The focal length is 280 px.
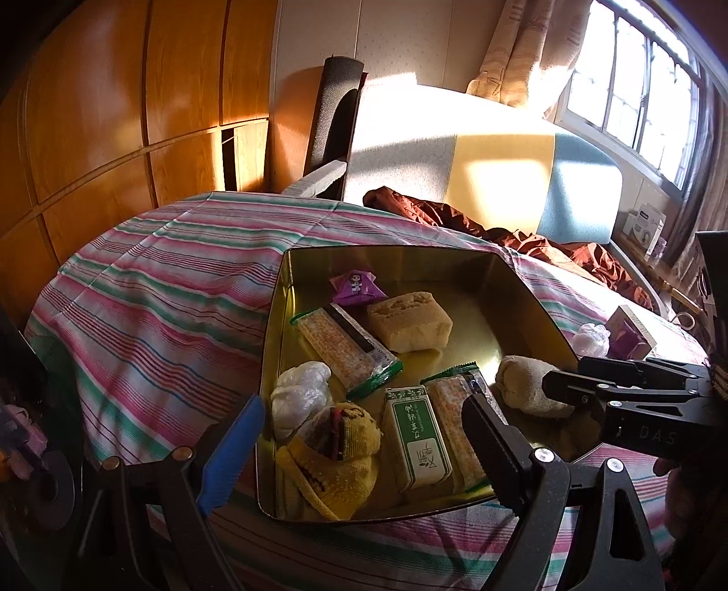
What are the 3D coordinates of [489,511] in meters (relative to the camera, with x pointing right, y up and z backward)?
(0.095, -0.145, -0.157)

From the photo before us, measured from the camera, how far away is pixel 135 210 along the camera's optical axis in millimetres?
571

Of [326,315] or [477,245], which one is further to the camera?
[477,245]

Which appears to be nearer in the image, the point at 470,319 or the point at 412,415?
the point at 412,415

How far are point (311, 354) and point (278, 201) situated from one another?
0.43m

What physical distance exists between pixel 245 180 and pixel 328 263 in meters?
1.01

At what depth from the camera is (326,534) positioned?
0.476 feet

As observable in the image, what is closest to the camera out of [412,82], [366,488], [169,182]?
[366,488]

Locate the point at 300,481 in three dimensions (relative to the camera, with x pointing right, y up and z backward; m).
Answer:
(-0.037, -0.096, -0.141)

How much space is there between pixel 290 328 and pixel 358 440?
0.16 metres

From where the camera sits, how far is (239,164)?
3.128 feet

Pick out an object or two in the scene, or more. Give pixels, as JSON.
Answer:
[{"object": "window", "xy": [637, 82]}]

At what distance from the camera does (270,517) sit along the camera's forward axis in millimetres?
111

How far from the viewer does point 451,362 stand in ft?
0.88

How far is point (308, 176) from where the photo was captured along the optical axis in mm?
755

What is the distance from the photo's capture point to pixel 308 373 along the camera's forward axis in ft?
0.67

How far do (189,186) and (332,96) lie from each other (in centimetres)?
65.4

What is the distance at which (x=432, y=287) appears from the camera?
0.35 metres
